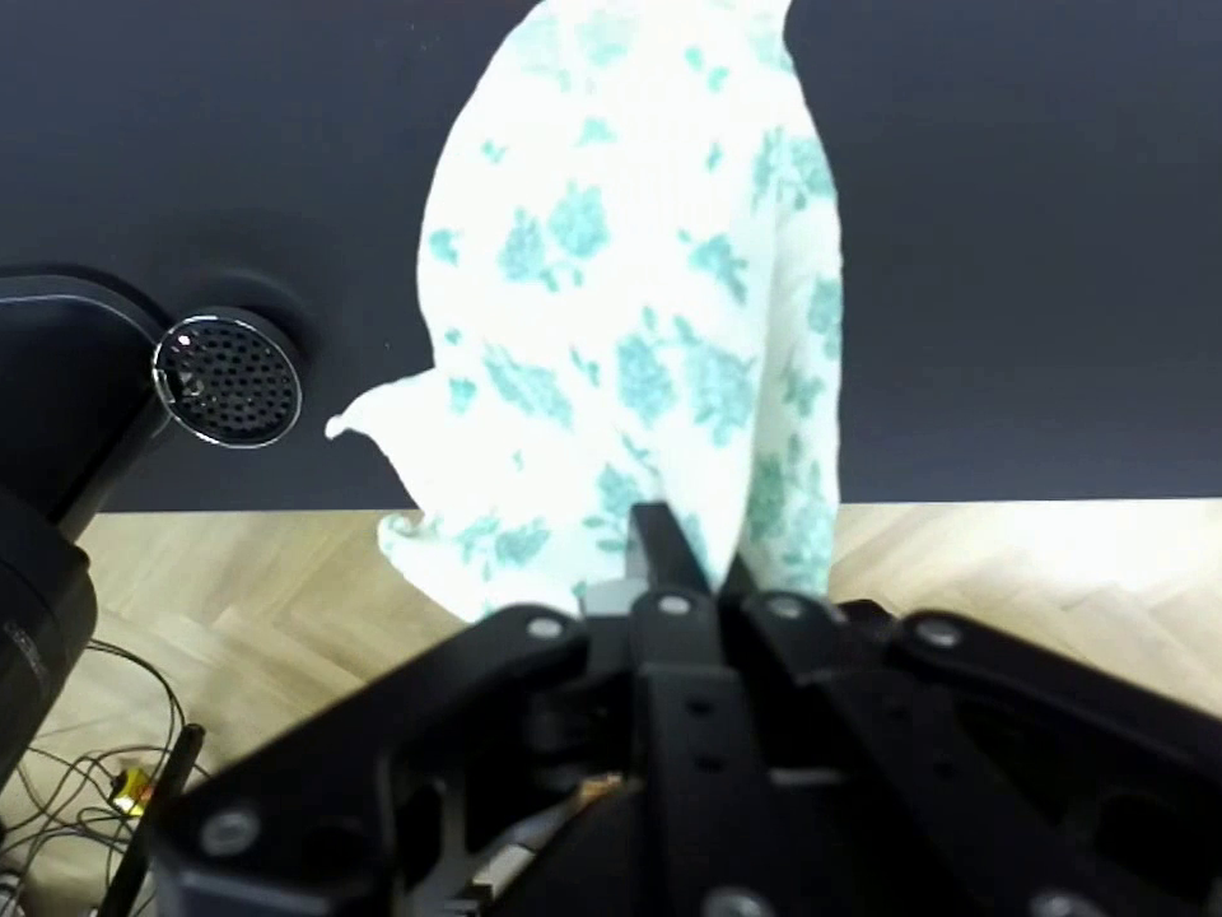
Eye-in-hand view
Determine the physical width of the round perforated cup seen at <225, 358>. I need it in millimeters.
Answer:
89 millimeters.
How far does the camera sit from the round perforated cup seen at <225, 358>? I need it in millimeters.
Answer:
550 millimeters.
